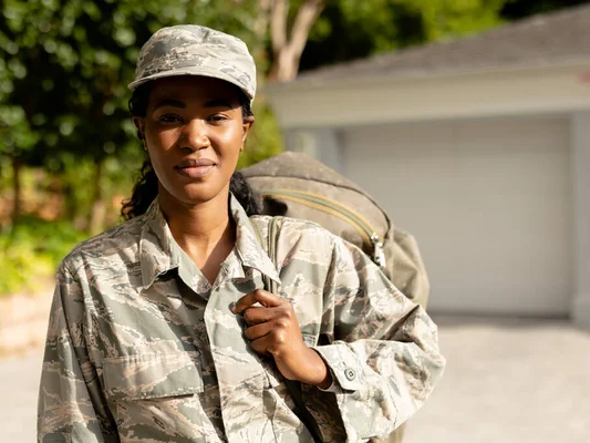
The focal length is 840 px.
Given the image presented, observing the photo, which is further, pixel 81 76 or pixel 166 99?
pixel 81 76

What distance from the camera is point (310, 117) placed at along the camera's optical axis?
1094 centimetres

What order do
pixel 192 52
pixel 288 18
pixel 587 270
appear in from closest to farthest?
pixel 192 52
pixel 587 270
pixel 288 18

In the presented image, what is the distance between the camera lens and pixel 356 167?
11064mm

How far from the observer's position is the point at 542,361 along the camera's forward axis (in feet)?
25.3

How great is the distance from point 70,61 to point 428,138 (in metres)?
4.44

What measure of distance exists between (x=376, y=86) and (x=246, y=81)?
898 cm

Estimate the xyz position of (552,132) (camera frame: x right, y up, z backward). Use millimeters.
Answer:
(3041, 1051, -9972)

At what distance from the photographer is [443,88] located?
10.1 meters

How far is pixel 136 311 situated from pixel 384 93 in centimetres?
912

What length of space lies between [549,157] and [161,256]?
29.5ft

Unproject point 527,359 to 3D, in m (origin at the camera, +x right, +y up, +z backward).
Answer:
(2.15, -1.27, -7.81)

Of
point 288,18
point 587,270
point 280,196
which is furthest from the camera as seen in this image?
point 288,18

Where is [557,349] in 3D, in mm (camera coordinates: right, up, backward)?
(2544, -1240, -8201)

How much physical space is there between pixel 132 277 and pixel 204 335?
19cm

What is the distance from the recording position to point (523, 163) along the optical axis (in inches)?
399

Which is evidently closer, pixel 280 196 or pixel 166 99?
pixel 166 99

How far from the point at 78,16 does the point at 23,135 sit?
1.41 meters

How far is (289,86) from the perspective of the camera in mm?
10789

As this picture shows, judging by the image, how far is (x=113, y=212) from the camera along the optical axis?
12.0 metres

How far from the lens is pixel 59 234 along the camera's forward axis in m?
9.58

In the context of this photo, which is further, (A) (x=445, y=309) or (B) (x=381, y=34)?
(B) (x=381, y=34)

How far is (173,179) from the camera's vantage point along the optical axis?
1.68 metres
